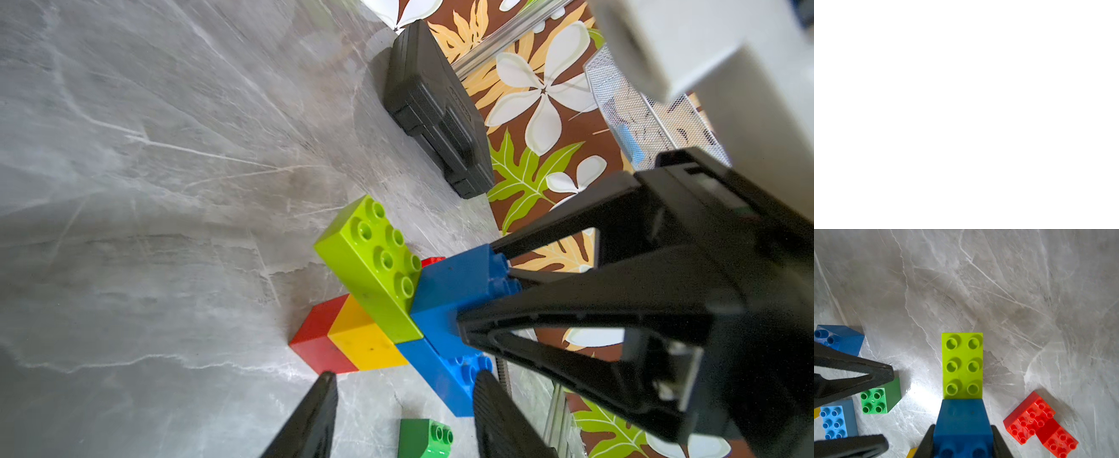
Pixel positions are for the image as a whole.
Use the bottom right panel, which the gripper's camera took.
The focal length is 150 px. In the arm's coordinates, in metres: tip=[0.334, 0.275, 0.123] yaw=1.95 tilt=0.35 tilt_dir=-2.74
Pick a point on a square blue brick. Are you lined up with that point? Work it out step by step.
Square blue brick: pixel (961, 423)
Where the gripper would land: (964, 433)
Error right in the image ≈ -0.002 m
Error up in the image ≈ 0.012 m
Image right, in the arm's axes = (cos(yaw), sin(yaw)) = (cos(1.95), sin(1.95)) = (-0.370, 0.929)
Image up, in the arm's axes = (-sin(yaw), cos(yaw)) = (-0.929, -0.370)
Move = error right * image right + error up * image up = -0.002 * (-0.370, 0.929) + 0.012 * (-0.929, -0.370) = (-0.010, -0.006) m
Goal = tip + move = (0.334, 0.275) + (-0.010, -0.006) = (0.324, 0.269) m
Length of the move = sqrt((-0.010)^2 + (-0.006)^2) = 0.012 m
Lined up (within 0.02 m)? 0.012 < 0.02, so yes
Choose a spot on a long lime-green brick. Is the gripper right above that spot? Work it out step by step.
Long lime-green brick: pixel (961, 365)
Where the gripper would land: (964, 433)
Error right in the image ≈ -0.003 m
Error up in the image ≈ 0.038 m
Image right, in the arm's axes = (cos(yaw), sin(yaw)) = (cos(1.95), sin(1.95)) = (-0.370, 0.929)
Image up, in the arm's axes = (-sin(yaw), cos(yaw)) = (-0.929, -0.370)
Move = error right * image right + error up * image up = -0.003 * (-0.370, 0.929) + 0.038 * (-0.929, -0.370) = (-0.034, -0.017) m
Goal = tip + move = (0.334, 0.275) + (-0.034, -0.017) = (0.300, 0.258) m
Length of the move = sqrt((-0.034)^2 + (-0.017)^2) = 0.038 m
Lined up (within 0.02 m)? 0.038 >= 0.02, so no
